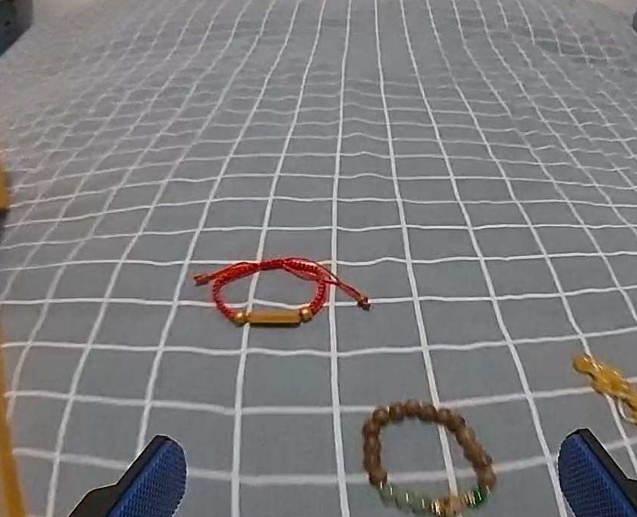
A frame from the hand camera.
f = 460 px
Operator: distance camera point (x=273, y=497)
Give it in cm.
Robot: 18.4
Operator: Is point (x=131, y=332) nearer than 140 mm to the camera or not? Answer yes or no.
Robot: No
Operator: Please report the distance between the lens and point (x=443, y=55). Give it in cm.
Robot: 64.0
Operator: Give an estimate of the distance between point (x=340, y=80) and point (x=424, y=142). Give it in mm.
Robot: 184
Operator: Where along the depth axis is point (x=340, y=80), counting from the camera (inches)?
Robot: 22.1
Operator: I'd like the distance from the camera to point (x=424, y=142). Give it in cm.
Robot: 43.7
